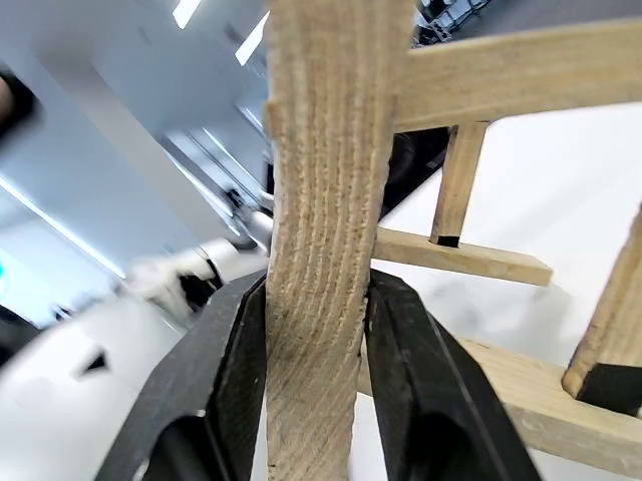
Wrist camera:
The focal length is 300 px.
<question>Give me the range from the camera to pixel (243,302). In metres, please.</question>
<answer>0.072</answer>
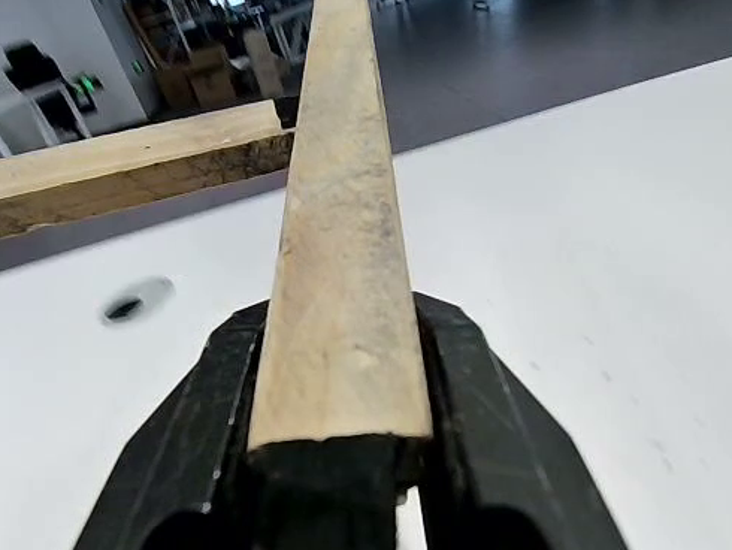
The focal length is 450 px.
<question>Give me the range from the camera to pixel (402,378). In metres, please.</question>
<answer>0.062</answer>
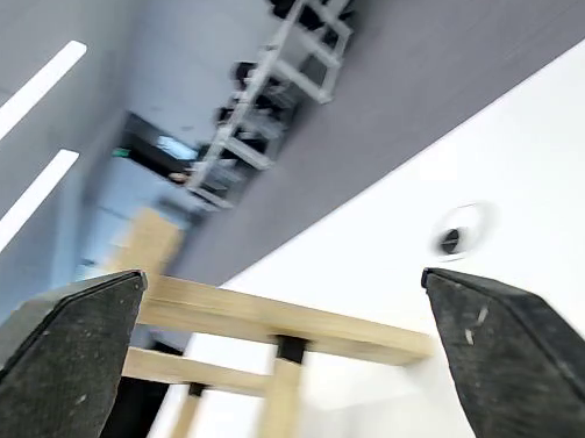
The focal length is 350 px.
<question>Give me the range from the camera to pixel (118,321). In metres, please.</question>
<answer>0.076</answer>
